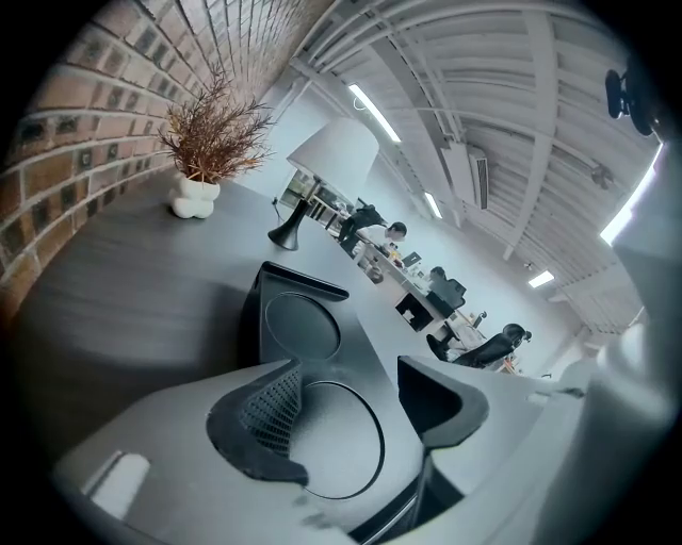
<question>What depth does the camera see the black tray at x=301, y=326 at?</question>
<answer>about 0.14 metres</answer>
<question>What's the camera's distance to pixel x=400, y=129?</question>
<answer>about 2.20 metres</answer>
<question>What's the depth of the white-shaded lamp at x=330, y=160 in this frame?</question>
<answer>about 0.30 metres</answer>
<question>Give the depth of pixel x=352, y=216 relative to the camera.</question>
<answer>about 2.31 metres</answer>
